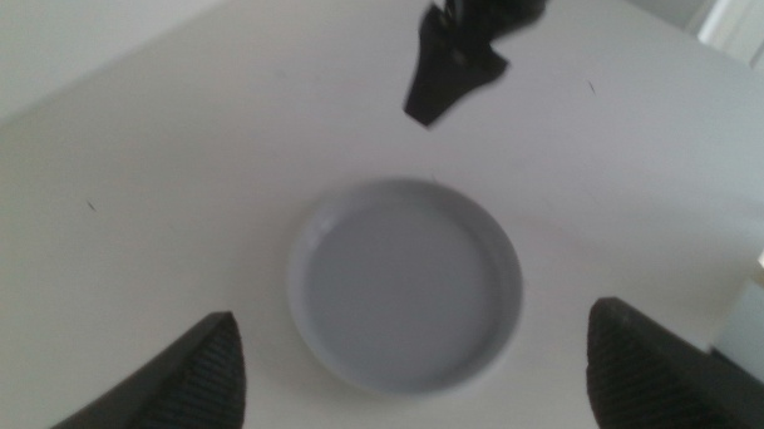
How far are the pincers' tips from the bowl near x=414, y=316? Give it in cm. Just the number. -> 34.6
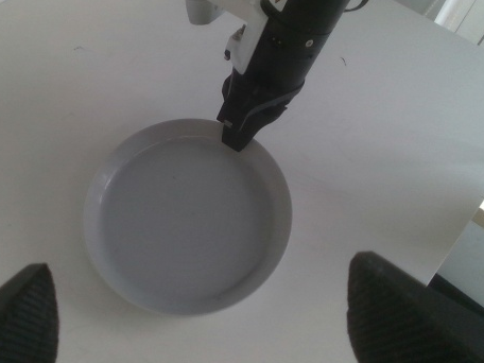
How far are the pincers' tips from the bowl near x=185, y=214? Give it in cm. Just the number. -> 35.2
